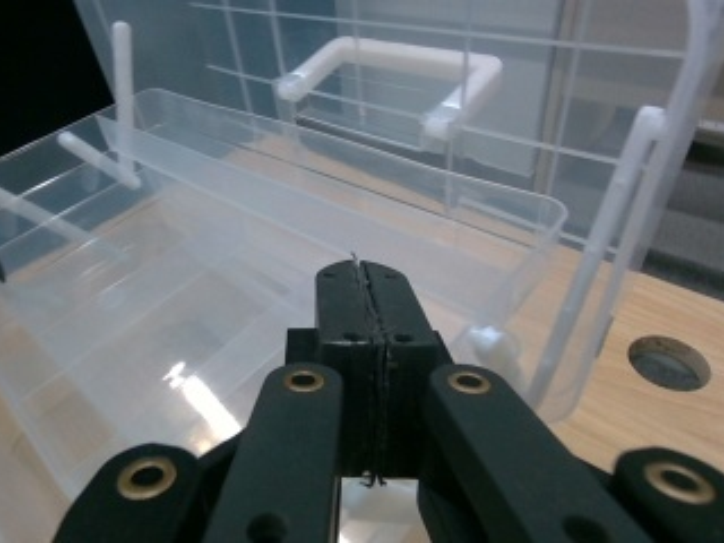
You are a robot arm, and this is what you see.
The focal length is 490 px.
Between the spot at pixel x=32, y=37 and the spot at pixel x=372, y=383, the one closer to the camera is the spot at pixel x=372, y=383.
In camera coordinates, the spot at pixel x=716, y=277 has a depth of 1.271 m.
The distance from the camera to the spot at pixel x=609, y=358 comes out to 0.375 m.
